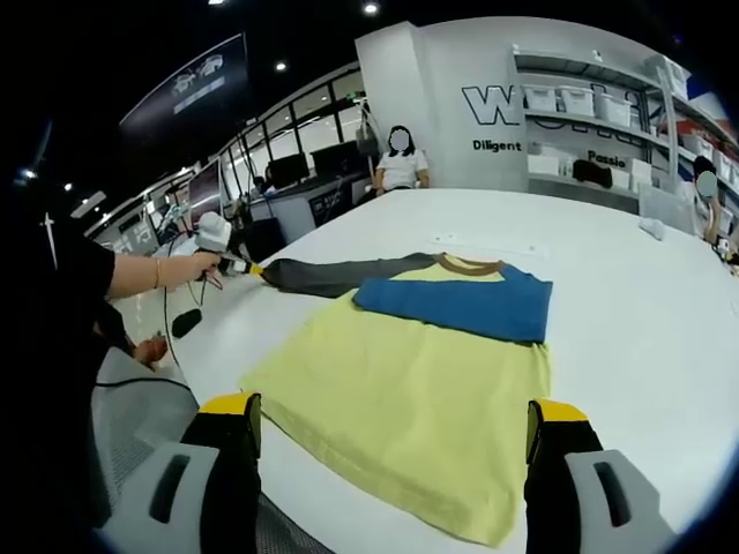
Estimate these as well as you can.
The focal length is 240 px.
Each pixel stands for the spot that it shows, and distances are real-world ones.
[request] For the log: distance between the point at 440,216 and the point at 216,154?
[reply] about 703.2 centimetres
[request] The point at 440,216 — depth?
[reply] about 72.4 centimetres
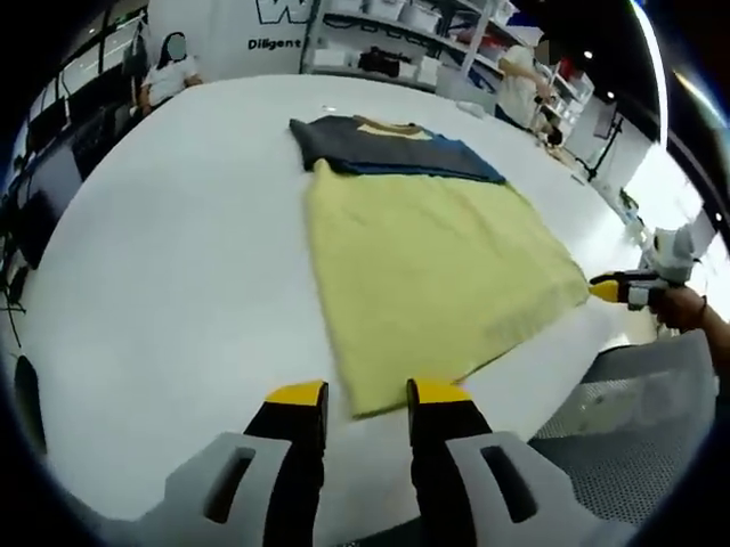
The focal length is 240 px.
[request] For the log: distance between the point at 217,336 and the point at 391,455?
[reply] about 12.1 centimetres
[request] The point at 217,336 — depth?
[reply] about 12.1 centimetres
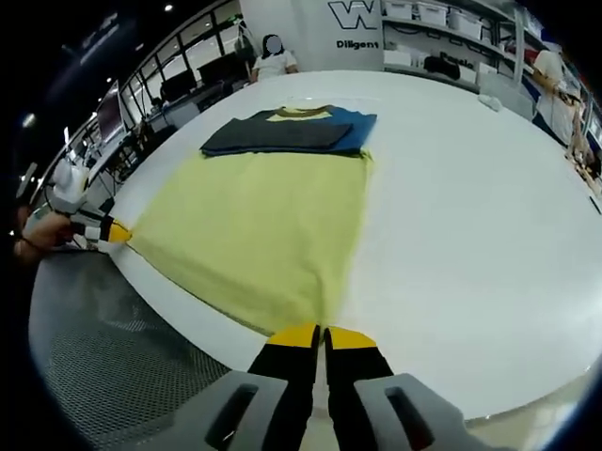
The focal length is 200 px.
[request] For the log: distance between the point at 280,68 and the point at 288,120?
[reply] about 204.6 centimetres
[request] The point at 245,172 — depth?
[reply] about 25.7 centimetres
